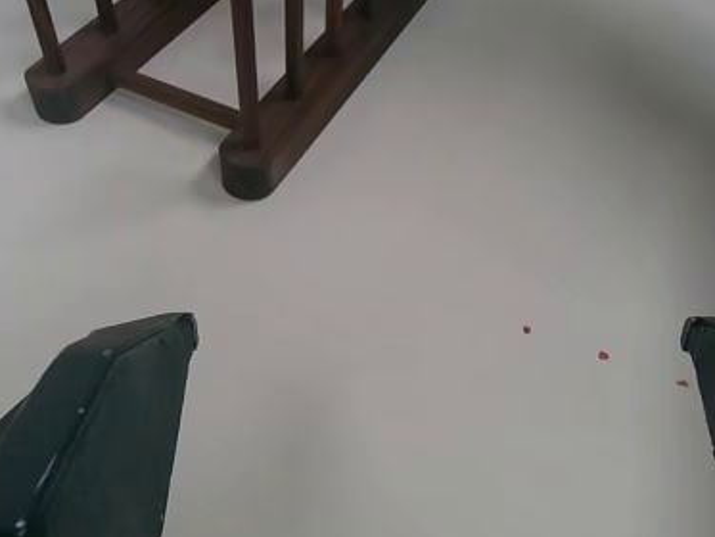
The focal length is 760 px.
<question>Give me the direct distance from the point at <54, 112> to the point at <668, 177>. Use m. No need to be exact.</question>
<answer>Around 0.26 m</answer>
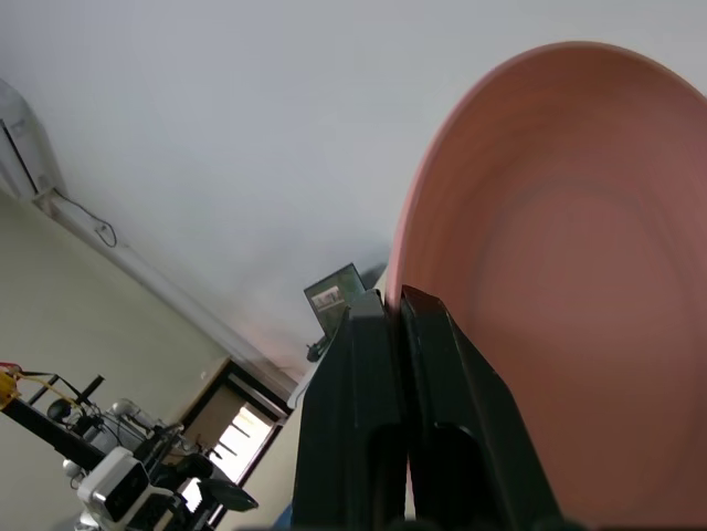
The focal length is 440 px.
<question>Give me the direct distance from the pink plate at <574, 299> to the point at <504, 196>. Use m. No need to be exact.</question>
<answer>Around 0.04 m</answer>
